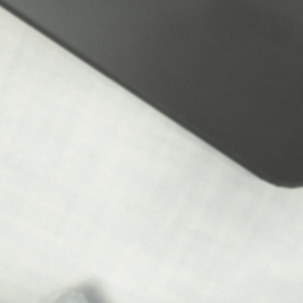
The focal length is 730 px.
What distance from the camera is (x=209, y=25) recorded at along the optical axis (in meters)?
0.135

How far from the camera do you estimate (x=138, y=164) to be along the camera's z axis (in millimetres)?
153

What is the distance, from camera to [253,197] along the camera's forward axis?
6.03 inches

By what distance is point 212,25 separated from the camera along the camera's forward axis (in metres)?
0.135
